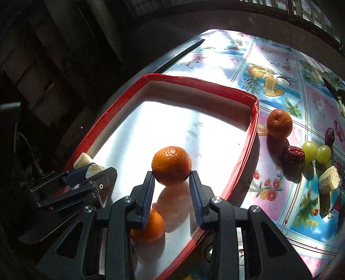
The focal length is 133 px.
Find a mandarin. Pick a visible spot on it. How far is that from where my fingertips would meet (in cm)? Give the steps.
Where the fingertips would meet: at (172, 178), depth ~ 12.9 cm
Mandarin: at (171, 165), depth ~ 11.1 cm
Ahead = object depth - fingertip depth = 11.1 - 12.9 = -1.8 cm
Right of the fingertips ~ -0.1 cm
Down from the fingertips ~ -1.7 cm
Distance = sqrt(ahead**2 + right**2 + down**2) = sqrt((-1.8)**2 + (-0.1)**2 + (-1.7)**2) = 2.5 cm
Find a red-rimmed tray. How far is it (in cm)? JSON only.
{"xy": [200, 85], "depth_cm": 17.8}
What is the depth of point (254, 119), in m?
0.122
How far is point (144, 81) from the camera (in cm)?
22.9
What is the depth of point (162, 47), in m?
1.288
